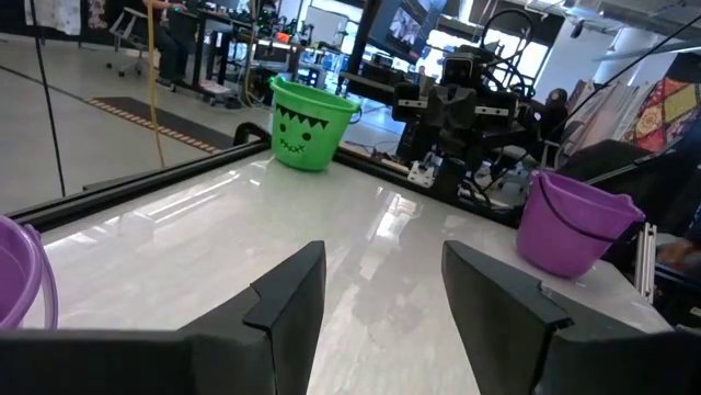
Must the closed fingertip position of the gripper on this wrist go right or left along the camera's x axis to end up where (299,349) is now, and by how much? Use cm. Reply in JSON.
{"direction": "left", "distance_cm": 2.2}

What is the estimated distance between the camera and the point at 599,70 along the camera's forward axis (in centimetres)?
554.7

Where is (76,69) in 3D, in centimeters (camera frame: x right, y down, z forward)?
(-339.4, -160.9, 429.5)

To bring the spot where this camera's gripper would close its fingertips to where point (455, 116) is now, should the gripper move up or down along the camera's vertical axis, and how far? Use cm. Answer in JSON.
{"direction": "up", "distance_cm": 14.4}

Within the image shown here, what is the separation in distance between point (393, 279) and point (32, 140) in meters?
3.067

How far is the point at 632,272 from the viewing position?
2.108ft

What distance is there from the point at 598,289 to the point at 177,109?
14.409ft

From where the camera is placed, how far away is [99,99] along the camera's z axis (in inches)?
140.93

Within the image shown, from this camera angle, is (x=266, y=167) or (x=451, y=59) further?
(x=266, y=167)

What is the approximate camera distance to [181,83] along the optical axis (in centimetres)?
472.8

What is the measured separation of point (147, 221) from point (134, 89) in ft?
15.608

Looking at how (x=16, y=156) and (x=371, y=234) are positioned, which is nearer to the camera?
(x=371, y=234)

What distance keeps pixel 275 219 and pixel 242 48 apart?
5.207 m

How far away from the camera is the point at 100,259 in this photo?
311mm

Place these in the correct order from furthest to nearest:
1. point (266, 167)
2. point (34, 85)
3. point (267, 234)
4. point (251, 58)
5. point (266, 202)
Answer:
point (251, 58)
point (34, 85)
point (266, 167)
point (266, 202)
point (267, 234)

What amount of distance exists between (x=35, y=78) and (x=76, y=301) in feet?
15.303

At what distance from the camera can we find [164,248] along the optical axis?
35.0cm

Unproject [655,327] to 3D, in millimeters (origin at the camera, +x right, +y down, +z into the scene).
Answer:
(426, 178, 496)

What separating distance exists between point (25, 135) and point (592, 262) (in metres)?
3.352

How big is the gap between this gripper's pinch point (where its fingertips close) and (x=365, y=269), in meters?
0.318

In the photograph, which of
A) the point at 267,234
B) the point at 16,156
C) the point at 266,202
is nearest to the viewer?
the point at 267,234

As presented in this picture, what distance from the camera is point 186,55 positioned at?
15.394ft

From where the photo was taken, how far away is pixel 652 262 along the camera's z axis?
0.615 m

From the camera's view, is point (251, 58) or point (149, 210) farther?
point (251, 58)

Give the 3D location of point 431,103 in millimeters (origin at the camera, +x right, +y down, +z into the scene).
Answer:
(121, -152, 553)

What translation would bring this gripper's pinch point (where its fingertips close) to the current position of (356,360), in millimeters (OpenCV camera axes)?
(-8, 113, 185)

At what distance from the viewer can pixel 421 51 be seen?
1.856 meters
